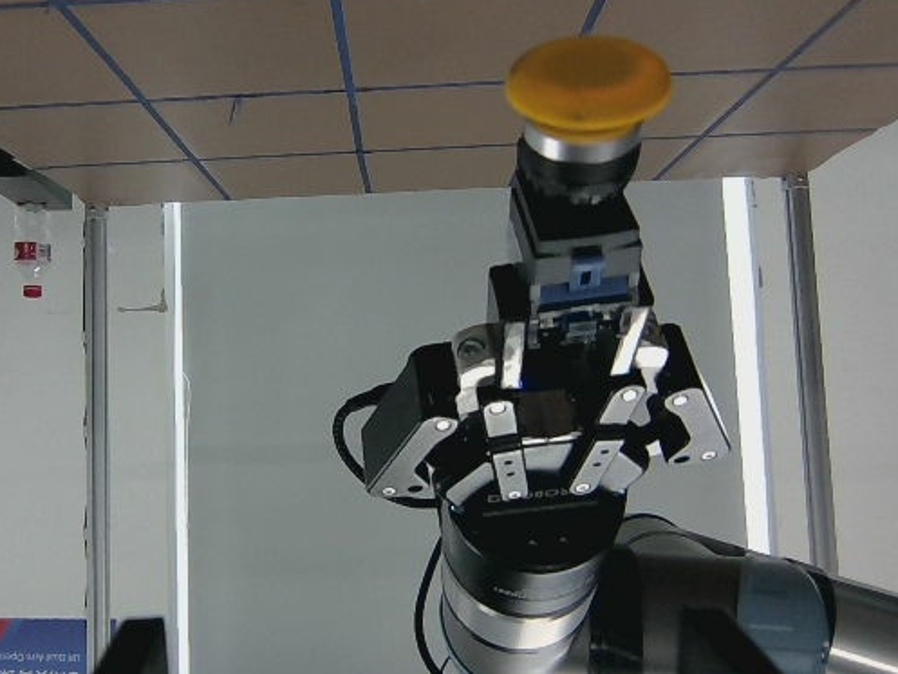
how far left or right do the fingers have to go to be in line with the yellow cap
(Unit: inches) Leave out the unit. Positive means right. 1.8
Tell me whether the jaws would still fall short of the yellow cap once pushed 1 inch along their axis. yes
